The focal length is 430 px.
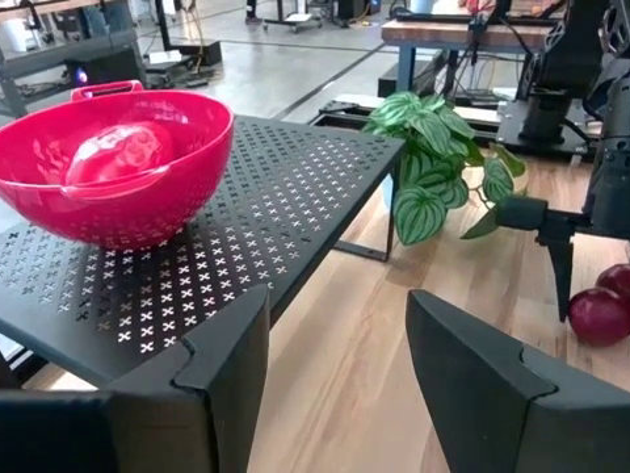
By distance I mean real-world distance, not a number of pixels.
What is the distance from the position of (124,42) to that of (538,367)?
13.422ft

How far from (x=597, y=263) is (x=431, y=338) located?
18.52 inches

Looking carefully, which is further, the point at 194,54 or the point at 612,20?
the point at 194,54

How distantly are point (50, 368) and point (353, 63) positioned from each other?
482.4 centimetres

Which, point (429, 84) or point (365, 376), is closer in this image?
point (365, 376)

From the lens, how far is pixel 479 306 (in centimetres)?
42.1

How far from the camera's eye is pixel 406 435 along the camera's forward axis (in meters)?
0.32

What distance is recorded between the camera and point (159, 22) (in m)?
4.85

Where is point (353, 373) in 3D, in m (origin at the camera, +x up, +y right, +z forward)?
(-0.117, 0.033, 0.362)

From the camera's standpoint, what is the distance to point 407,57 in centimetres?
180.7

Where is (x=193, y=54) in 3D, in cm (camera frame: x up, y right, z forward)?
(209.2, -140.2, 485.3)

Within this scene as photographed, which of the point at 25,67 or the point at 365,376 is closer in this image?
the point at 365,376

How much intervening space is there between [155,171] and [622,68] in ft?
1.27

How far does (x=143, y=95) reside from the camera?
0.32 metres

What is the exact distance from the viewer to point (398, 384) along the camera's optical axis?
35.2 centimetres

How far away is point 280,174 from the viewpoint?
0.37m

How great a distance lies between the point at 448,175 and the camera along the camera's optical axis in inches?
18.12

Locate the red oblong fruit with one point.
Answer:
[116,150]
